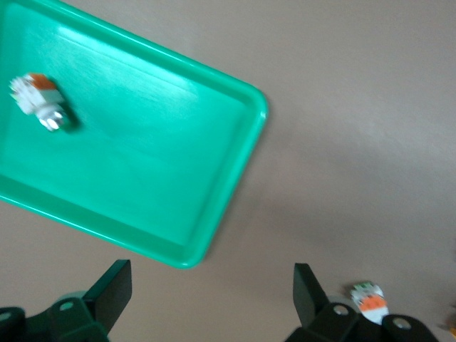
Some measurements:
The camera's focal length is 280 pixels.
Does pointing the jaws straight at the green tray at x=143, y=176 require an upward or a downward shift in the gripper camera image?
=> up
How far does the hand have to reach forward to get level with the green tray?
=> 20.1 cm
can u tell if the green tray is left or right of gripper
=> left
